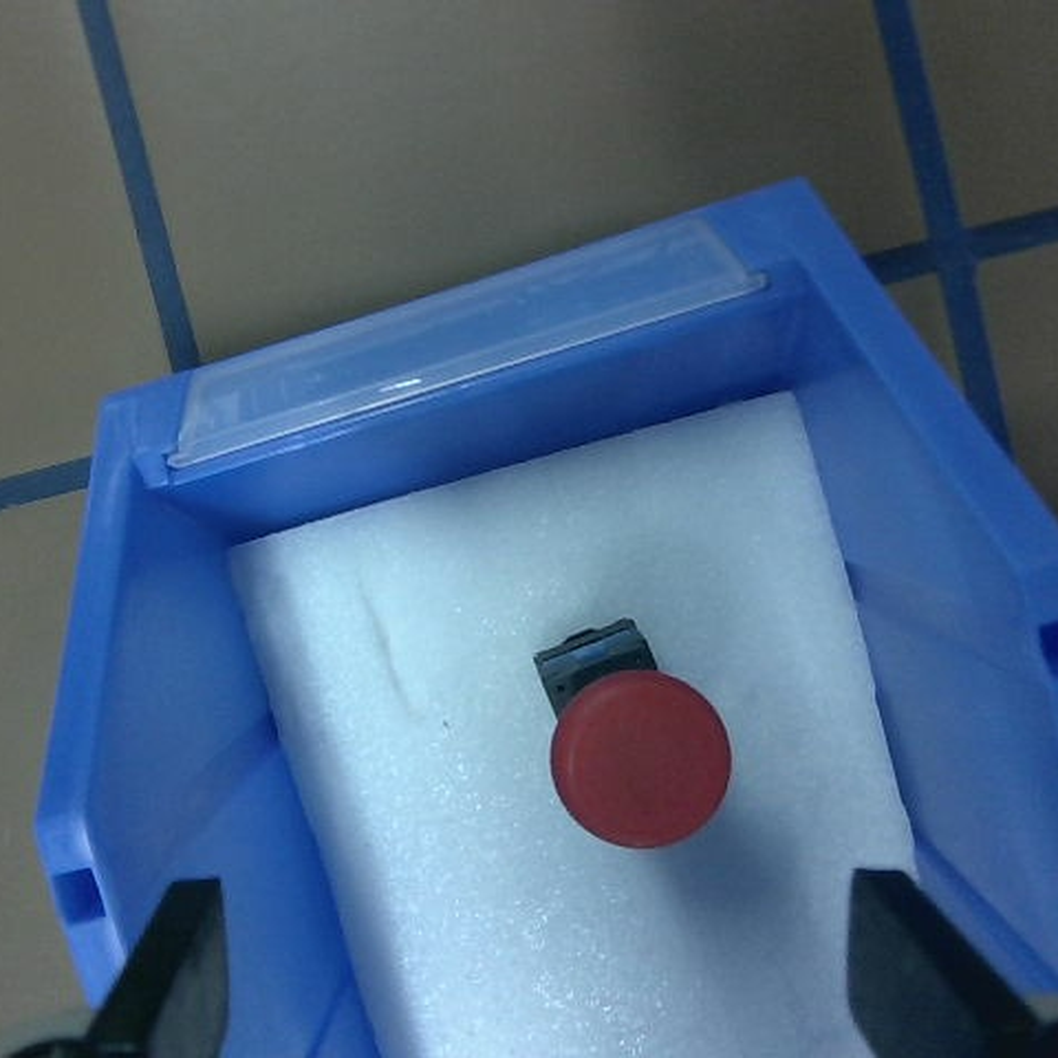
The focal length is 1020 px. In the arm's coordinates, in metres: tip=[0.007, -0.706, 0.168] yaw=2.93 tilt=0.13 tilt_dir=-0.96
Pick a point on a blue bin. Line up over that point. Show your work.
Blue bin: at (739, 298)
Spot straight below the gripper: (540, 716)
Error right in the picture ≈ 0.051 m
Error up in the picture ≈ 0.111 m
Picture right, in the arm's axes = (cos(yaw), sin(yaw)) = (cos(2.93), sin(2.93)) = (-0.978, 0.210)
Picture up, in the arm's axes = (-sin(yaw), cos(yaw)) = (-0.210, -0.978)
Move = error right · picture right + error up · picture up = 0.051 · (-0.978, 0.210) + 0.111 · (-0.210, -0.978) = (-0.073, -0.098) m
Goal = tip + move = (0.007, -0.706) + (-0.073, -0.098) = (-0.066, -0.804) m
Distance to move = √((-0.073)² + (-0.098)²) = 0.122 m
Lined up before the move (within 0.02 m)? 0.122 ≥ 0.02, so no
